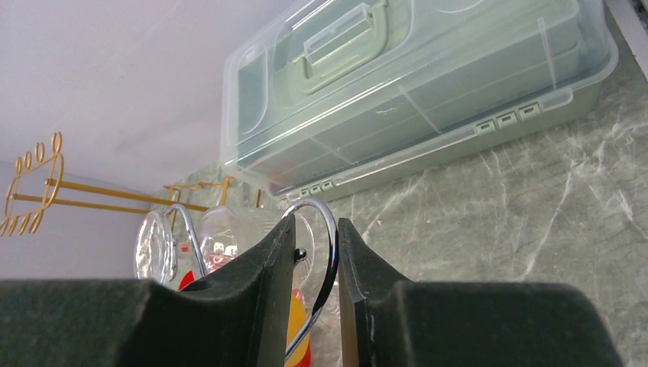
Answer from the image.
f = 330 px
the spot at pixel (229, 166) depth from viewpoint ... 42 centimetres
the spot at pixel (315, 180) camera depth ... 45 centimetres
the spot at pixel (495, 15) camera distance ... 25 centimetres
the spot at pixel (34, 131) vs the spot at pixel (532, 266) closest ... The spot at pixel (532, 266)
